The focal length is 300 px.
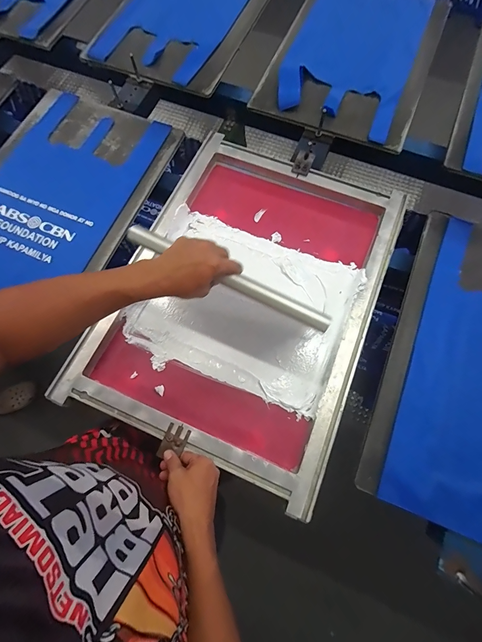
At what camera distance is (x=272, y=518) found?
144.6cm

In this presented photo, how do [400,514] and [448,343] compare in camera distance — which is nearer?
[448,343]

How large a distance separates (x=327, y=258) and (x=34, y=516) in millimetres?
603

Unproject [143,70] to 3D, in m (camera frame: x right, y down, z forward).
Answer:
(-0.275, -0.703, 0.838)

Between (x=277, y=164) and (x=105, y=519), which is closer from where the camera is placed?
(x=105, y=519)

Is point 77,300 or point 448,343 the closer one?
point 77,300

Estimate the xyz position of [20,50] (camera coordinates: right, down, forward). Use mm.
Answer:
(-686, -842, 931)

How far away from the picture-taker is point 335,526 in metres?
1.346

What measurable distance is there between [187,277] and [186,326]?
0.205 m

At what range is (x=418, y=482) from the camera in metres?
0.535

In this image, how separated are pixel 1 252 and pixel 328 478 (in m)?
1.519

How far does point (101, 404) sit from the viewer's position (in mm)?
515

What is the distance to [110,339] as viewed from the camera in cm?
56.9

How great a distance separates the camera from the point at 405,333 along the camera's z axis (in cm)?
59.6

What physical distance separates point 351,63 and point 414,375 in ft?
2.659

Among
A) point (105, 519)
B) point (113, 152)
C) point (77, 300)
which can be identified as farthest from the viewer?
point (113, 152)

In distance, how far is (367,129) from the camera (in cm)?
74.9

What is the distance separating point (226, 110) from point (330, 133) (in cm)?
35.9

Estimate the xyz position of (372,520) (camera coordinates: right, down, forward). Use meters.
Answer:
(0.568, 0.860, 1.288)

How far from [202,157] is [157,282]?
0.455 metres

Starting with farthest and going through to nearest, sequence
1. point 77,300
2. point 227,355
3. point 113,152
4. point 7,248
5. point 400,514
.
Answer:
point 400,514 > point 113,152 > point 7,248 > point 227,355 > point 77,300

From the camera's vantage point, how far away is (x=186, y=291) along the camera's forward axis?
41.8cm

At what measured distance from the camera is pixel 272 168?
0.686 metres
